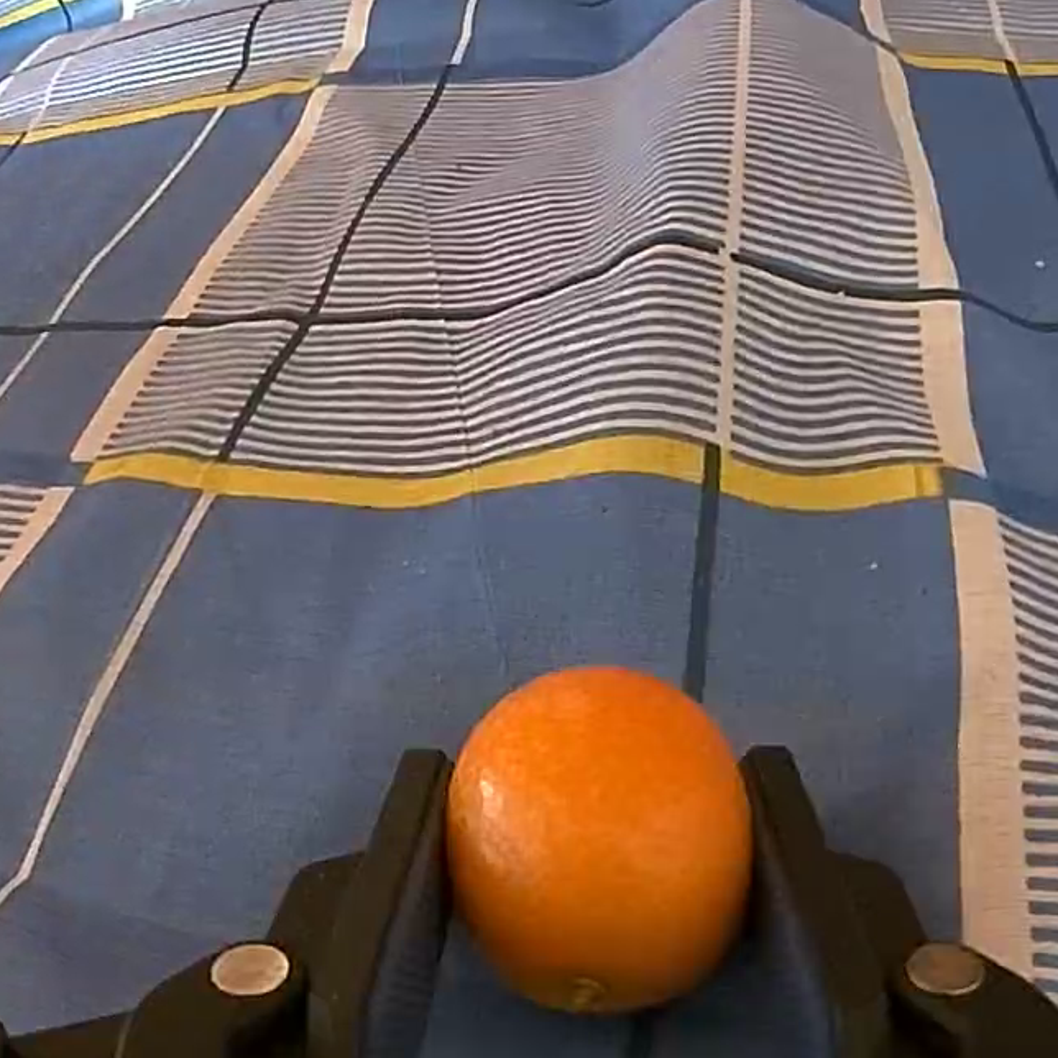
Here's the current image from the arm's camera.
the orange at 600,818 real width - 0.032 m
